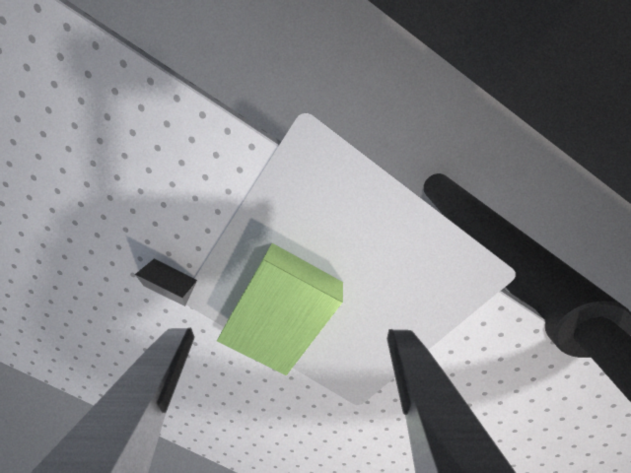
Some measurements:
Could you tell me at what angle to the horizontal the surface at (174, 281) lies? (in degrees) 90
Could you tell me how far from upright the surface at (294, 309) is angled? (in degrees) 90
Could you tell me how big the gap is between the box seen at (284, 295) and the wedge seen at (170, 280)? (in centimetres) 6.4
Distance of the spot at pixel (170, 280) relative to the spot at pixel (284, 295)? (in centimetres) 15.9
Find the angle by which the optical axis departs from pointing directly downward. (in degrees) 24
